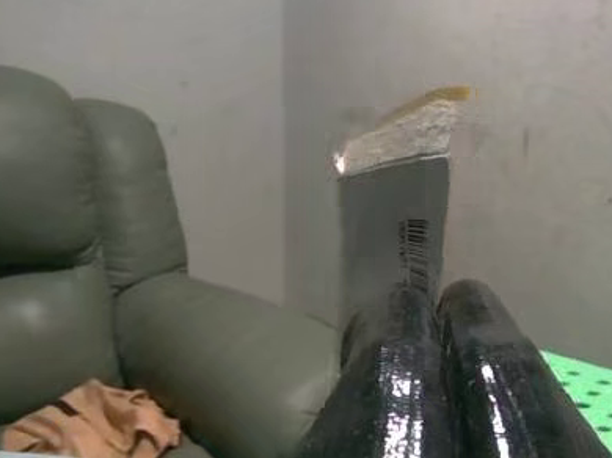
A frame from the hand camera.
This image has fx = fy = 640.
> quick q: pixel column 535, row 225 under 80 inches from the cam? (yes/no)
Yes.
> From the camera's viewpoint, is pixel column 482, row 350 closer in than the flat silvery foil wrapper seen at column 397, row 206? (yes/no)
Yes.
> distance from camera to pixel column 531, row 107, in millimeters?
About 1006 millimeters.
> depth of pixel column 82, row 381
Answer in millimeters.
About 1102 millimeters.
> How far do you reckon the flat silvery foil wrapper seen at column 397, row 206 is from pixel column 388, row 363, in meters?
About 0.048 meters.
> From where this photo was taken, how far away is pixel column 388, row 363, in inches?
About 2.7 inches.
